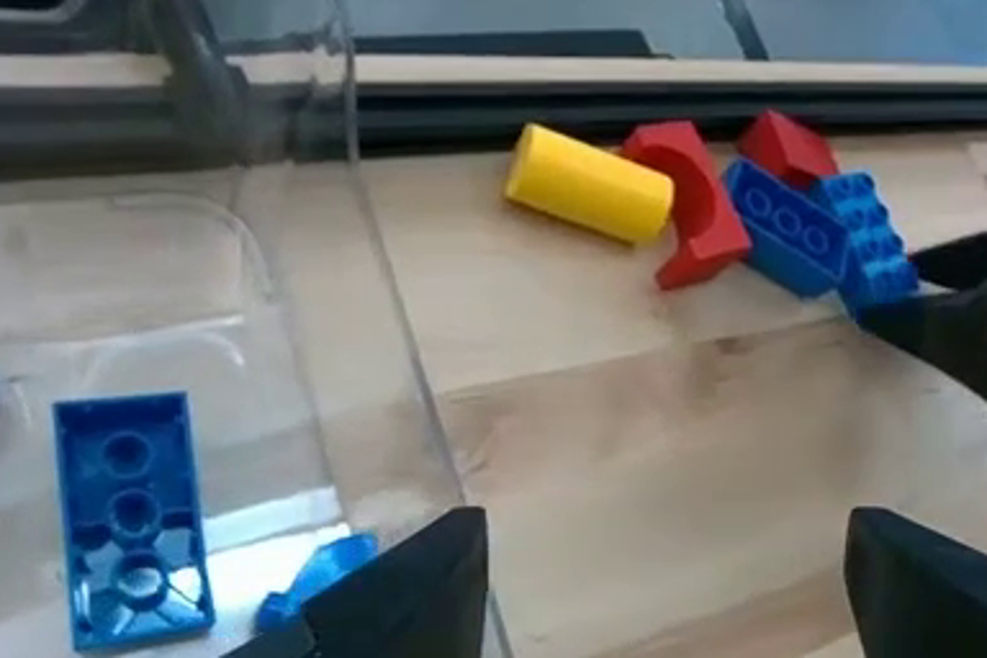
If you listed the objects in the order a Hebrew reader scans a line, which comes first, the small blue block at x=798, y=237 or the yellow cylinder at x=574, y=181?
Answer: the small blue block
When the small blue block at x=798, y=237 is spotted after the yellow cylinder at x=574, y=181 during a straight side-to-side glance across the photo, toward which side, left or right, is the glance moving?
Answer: right
